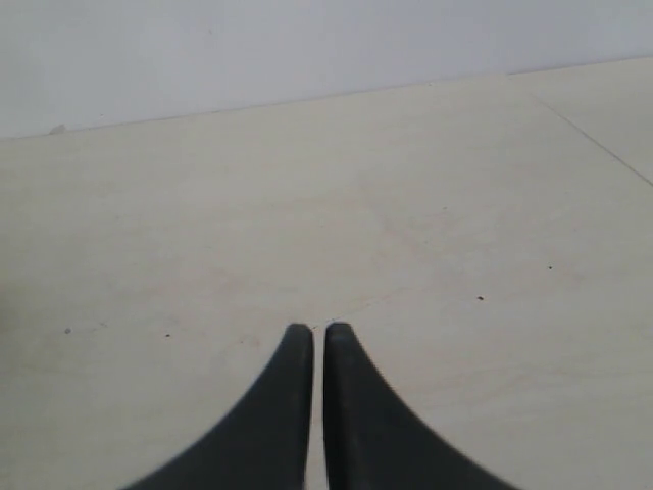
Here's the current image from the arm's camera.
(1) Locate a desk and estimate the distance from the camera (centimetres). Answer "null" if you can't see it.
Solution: <459, 204>, 45.0 cm
